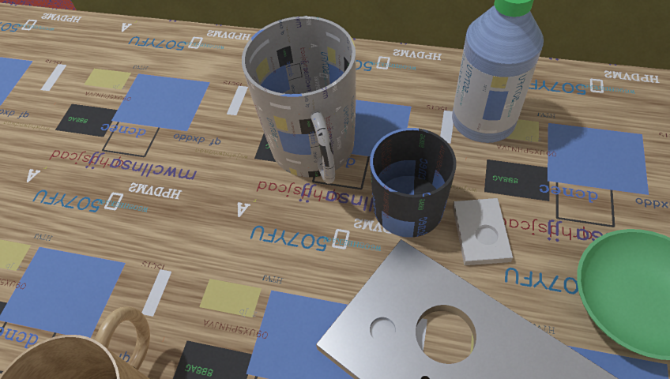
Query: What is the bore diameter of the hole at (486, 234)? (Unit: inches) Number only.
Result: 0.8
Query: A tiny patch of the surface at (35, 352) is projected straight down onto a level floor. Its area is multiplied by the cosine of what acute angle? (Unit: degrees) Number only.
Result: 89
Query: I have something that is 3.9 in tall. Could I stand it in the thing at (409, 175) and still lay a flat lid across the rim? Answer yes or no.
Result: no
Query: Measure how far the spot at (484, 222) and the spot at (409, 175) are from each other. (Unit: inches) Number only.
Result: 3.3
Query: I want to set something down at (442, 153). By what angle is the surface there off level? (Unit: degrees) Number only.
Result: 88
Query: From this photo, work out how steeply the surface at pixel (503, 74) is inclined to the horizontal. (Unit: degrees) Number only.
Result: 90
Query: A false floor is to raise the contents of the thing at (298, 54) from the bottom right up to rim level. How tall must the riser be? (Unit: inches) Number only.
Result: 4.7
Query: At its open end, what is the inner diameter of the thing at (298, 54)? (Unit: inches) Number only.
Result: 3.6
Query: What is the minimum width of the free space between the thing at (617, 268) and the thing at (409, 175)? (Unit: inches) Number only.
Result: 4.6
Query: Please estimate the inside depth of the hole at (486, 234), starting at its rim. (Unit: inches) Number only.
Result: 0.2
